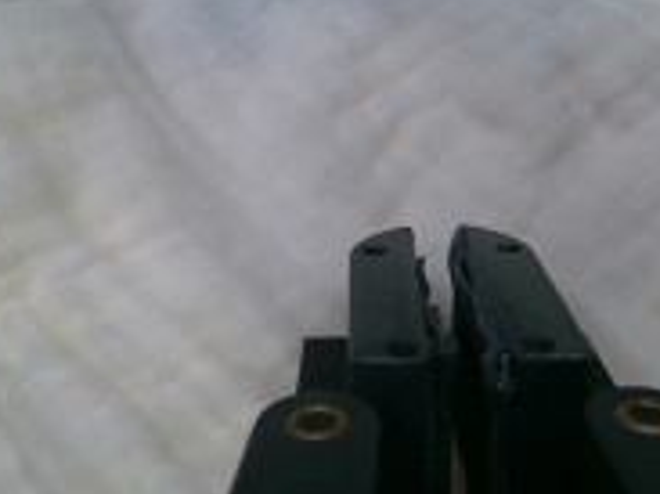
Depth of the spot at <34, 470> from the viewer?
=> approx. 113 mm
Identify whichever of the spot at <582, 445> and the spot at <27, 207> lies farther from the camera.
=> the spot at <27, 207>
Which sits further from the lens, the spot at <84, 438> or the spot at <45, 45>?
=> the spot at <45, 45>
